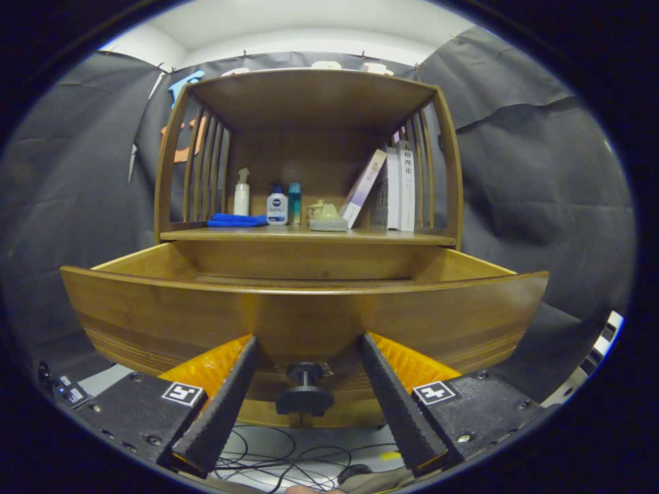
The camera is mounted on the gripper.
Input: What's the distance to pixel (343, 173) from the camera position? A rough figure will do.
Output: It's 0.65 meters away.
Input: Tell me the distance between pixel (487, 273) and the white spray bottle near (241, 194). A rough figure will do. It may not be in the frame, in which case answer "skip".
Output: Approximately 0.62 meters.
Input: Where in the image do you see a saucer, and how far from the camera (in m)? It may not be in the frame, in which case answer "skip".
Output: skip
Input: How far does the camera sit from the white-and-blue bottle? A rough figure will do. It may not be in the frame, in which case answer "skip".
Output: Looks like 0.61 meters.
